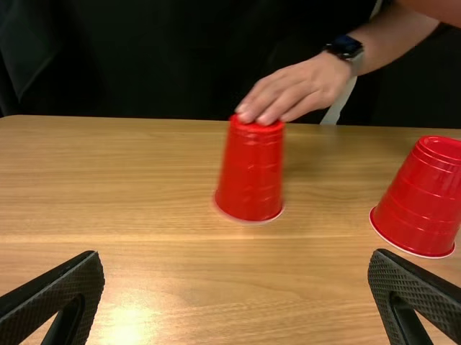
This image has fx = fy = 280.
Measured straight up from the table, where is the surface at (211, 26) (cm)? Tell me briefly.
Its height is 18.2 cm.
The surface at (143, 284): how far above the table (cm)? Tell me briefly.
It's 0.0 cm up.
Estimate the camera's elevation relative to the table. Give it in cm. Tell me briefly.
It's 22.8 cm up.
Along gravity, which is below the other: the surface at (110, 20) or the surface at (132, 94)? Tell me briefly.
It's the surface at (132, 94).
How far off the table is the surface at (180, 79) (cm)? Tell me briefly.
It's 7.1 cm up.
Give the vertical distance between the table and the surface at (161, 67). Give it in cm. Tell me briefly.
Its height is 9.6 cm.
